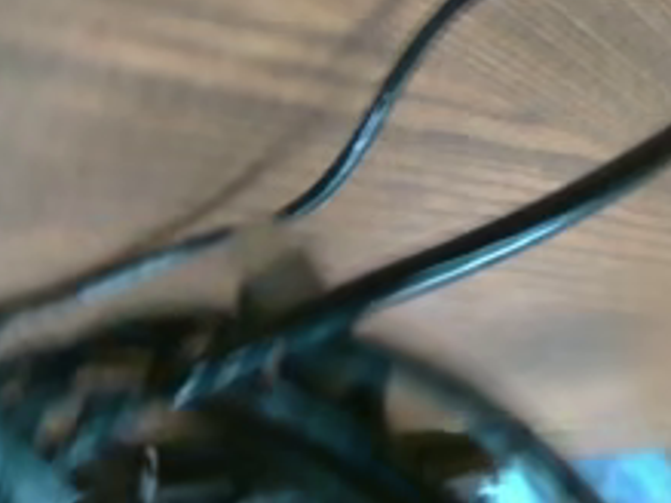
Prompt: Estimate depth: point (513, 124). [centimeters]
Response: 28.6

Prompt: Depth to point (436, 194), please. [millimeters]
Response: 309

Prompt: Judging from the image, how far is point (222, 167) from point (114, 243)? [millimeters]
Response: 37

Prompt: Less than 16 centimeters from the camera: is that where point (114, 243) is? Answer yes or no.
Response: no

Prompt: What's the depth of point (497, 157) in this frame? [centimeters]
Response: 30.0

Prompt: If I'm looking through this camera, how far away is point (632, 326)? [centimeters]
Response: 51.7

